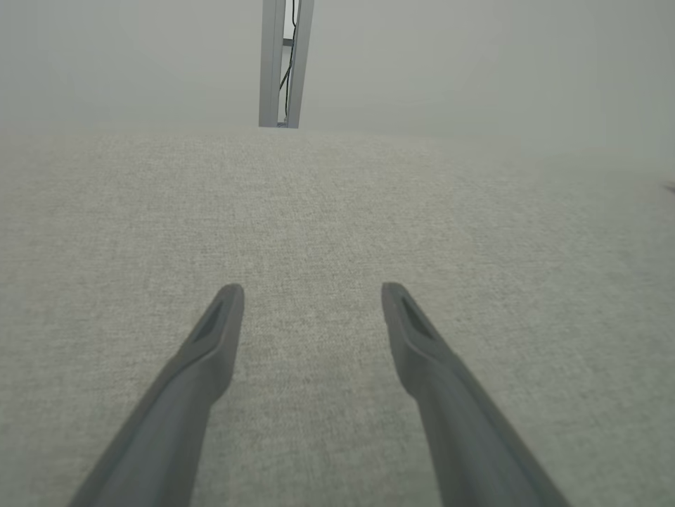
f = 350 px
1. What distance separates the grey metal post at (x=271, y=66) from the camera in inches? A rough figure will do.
about 19 inches
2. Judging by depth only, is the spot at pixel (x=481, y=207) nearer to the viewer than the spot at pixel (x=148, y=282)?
nope
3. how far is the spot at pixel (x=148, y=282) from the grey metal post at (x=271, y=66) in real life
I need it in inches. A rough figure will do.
about 18 inches
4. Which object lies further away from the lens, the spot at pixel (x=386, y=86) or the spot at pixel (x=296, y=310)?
the spot at pixel (x=386, y=86)
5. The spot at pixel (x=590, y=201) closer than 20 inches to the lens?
yep
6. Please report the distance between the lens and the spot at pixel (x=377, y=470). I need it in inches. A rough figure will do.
about 4 inches
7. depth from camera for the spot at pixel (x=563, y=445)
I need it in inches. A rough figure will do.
about 4 inches
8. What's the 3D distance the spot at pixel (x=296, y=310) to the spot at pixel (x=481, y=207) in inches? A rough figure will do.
about 6 inches
